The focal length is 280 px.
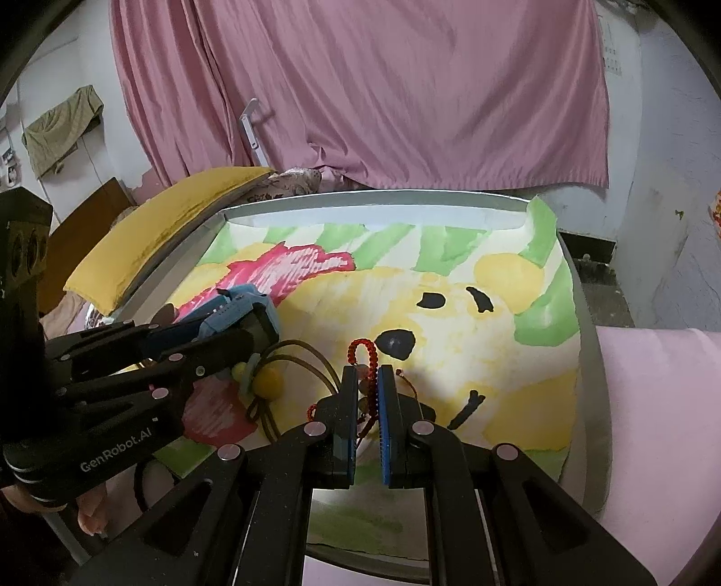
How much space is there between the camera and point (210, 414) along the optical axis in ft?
0.440

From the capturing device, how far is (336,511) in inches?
3.63

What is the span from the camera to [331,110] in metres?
0.943

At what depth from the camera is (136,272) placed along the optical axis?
1.256 ft

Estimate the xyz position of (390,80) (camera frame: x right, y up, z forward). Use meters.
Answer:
(0.102, 0.844, 0.790)

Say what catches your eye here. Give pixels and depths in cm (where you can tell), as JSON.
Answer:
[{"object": "red beaded string bracelet", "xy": [362, 349]}, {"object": "yellow cushion", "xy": [171, 225], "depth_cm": 46.8}, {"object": "yellow bead", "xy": [270, 381], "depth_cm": 13.6}, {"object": "pink curtain", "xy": [383, 90], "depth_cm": 83.1}, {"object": "painted cloth", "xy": [495, 360], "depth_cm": 13.2}]

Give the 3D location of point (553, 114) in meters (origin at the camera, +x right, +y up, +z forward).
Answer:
(0.697, 0.696, 0.649)

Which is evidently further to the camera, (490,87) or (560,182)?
(560,182)

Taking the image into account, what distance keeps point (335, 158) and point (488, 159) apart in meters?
0.652

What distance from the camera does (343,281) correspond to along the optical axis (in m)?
0.198

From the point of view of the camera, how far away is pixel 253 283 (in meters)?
0.218

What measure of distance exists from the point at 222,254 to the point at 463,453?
29.0 cm

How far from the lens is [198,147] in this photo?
3.852 ft

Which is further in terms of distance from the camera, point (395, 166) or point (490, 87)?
point (395, 166)

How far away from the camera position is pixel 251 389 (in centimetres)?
14.2

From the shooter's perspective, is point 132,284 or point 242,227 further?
point 132,284

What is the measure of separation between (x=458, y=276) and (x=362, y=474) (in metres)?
0.139

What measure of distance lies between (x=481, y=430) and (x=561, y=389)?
46mm
